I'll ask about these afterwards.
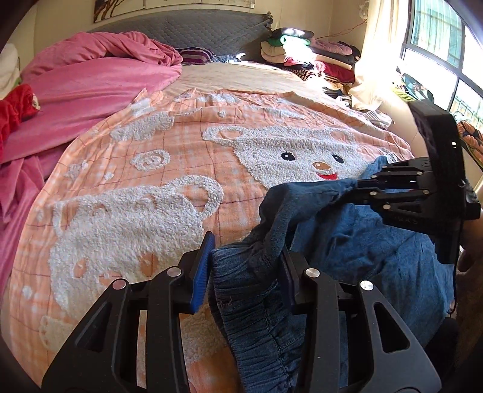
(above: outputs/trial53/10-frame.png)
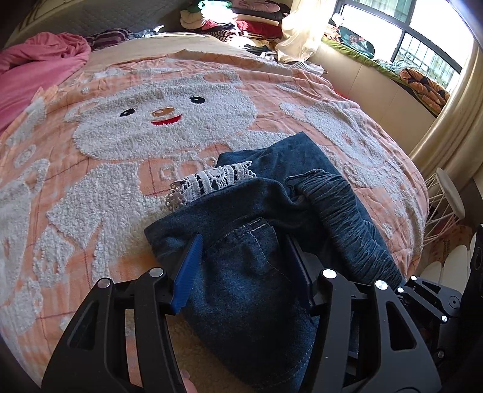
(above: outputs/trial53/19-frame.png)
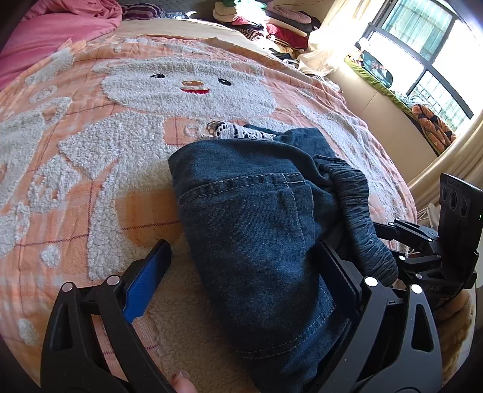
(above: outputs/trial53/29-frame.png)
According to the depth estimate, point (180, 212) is 10.5 cm from the camera.
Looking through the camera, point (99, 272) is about 8.3 cm away.
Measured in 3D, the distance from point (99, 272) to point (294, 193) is 13.0 cm.
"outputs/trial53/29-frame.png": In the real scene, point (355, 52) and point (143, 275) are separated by 226.1 cm, point to point.
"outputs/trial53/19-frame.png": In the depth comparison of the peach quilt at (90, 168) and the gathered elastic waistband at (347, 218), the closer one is the gathered elastic waistband.
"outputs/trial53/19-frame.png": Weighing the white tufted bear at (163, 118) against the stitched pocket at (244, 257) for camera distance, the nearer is the stitched pocket.
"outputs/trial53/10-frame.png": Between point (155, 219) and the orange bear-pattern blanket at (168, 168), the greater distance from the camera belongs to the orange bear-pattern blanket at (168, 168).
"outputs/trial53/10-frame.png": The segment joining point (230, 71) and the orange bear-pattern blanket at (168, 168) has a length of 98.9 cm.
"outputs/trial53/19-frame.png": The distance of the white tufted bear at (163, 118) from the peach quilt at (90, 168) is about 11.8 cm.
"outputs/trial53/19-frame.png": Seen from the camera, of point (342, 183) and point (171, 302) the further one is point (342, 183).
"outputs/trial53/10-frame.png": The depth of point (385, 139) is 46.4 cm.
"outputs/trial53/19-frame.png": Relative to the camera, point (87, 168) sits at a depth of 15.4 cm.
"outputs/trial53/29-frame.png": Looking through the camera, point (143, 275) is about 7.4 cm away.
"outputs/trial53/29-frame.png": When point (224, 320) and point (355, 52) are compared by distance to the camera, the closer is point (224, 320).
